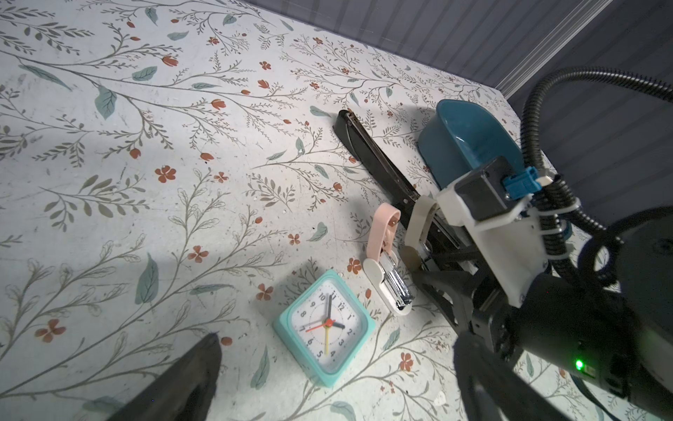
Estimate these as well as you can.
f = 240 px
Any idea how far point (230, 62) is from point (260, 77)?
A. 42mm
B. 16mm
C. 67mm
D. 26mm
A

distance from camera to point (56, 59)?
A. 225mm
B. 581mm
C. 361mm
A

As seen in the photo, which lies farther from the camera: point (334, 57) or point (342, 351)?
A. point (334, 57)
B. point (342, 351)
A

What's the distance from my viewpoint to point (230, 62)?
A. 658mm
B. 316mm
C. 1371mm
B

How far is point (260, 77) from where the picture was taken?
A. 326mm
B. 591mm
A

Camera distance of point (380, 291)?
A. 242mm
B. 514mm
C. 1095mm
D. 2331mm
A

Is point (295, 392) less than 400mm from the camera?
A. Yes
B. No
A

